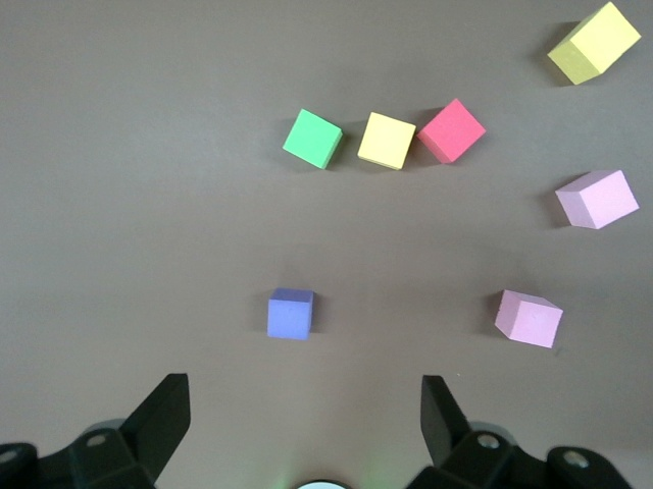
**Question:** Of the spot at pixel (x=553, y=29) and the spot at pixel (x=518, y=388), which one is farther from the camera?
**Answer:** Farther: the spot at pixel (x=518, y=388)

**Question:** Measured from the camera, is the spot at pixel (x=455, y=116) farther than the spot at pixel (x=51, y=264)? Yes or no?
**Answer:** no

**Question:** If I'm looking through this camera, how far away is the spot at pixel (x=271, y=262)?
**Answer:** Estimated at 25.0 inches.

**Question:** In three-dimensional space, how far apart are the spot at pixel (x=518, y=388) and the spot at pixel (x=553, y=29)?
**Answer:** roughly 21.7 inches

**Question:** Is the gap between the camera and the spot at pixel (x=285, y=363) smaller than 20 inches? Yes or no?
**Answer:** no

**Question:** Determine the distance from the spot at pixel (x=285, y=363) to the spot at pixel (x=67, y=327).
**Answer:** It comes to 15.0 inches.

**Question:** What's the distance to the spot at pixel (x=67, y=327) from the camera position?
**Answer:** Roughly 26.5 inches from the viewpoint.

